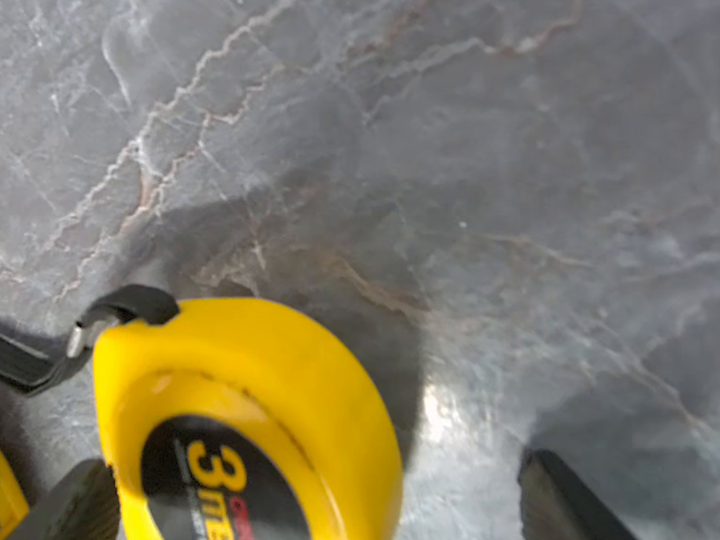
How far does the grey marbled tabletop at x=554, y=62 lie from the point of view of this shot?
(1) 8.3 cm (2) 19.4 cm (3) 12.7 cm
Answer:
(1) 8.3 cm
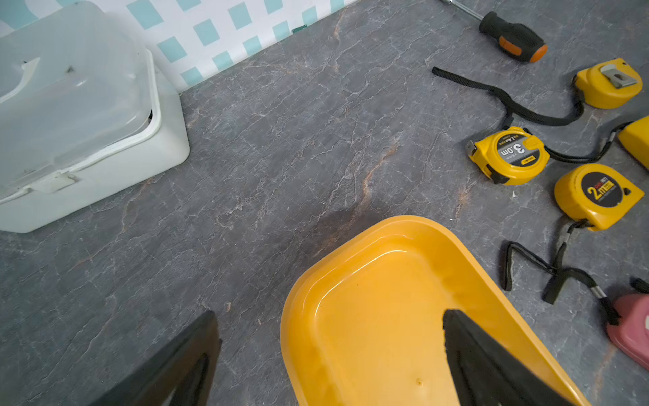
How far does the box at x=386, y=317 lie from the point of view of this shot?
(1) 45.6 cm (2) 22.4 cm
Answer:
(2) 22.4 cm
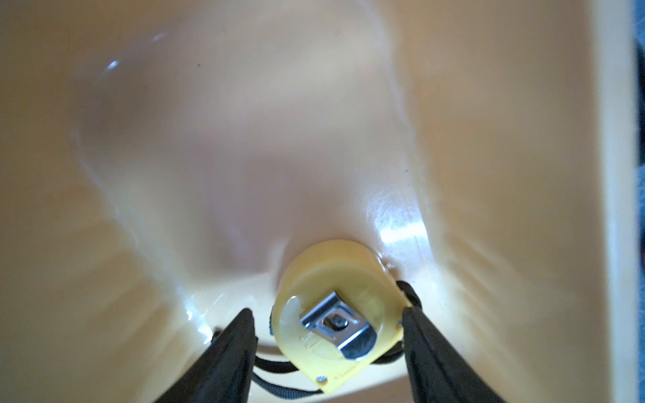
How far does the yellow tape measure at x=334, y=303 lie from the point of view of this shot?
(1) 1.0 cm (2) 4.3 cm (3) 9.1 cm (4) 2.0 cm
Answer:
(3) 9.1 cm
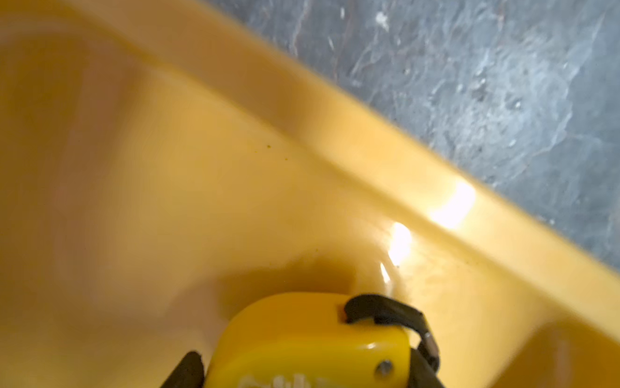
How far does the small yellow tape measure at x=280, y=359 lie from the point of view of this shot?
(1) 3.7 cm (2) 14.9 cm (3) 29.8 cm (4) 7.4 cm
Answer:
(4) 7.4 cm
